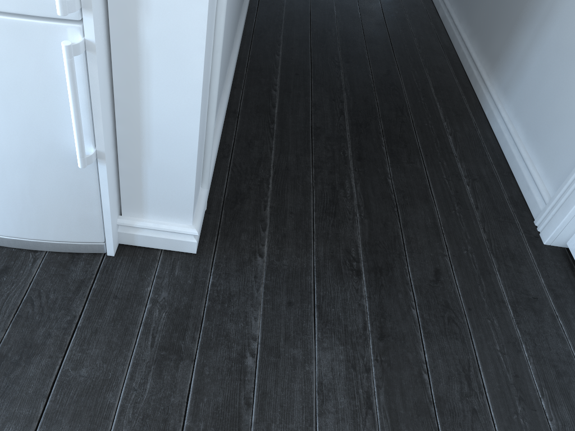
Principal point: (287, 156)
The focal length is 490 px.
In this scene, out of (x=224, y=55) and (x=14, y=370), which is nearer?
(x=14, y=370)

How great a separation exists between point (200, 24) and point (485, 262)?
1.38 m

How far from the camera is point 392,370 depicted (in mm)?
1466

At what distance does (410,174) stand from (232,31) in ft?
3.29

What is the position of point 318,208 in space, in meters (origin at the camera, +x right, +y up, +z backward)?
(0.12, -0.20, -1.91)

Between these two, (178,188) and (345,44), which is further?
(345,44)

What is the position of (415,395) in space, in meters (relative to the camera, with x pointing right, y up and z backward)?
(0.37, -0.69, -1.42)

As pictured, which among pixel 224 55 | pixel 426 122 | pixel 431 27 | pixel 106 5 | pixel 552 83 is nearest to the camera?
pixel 106 5

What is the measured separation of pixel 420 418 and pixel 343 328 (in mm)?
323

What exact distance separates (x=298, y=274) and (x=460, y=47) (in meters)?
2.09

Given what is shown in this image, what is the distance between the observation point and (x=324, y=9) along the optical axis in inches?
130

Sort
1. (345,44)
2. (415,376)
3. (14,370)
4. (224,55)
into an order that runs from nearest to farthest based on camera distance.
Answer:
(14,370) < (415,376) < (224,55) < (345,44)

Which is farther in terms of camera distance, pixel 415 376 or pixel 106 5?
pixel 415 376

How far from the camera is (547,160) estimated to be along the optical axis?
2090 millimetres

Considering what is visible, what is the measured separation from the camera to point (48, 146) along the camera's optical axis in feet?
4.19

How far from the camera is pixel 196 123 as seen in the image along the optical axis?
132 centimetres

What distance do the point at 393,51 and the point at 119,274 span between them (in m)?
2.15

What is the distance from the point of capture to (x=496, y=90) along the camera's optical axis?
262 cm

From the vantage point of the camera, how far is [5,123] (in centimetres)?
122

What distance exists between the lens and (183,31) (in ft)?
3.76

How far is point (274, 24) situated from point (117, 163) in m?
1.82

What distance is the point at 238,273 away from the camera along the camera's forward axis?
1.63m

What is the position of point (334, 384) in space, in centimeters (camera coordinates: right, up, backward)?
(13, -65, -140)
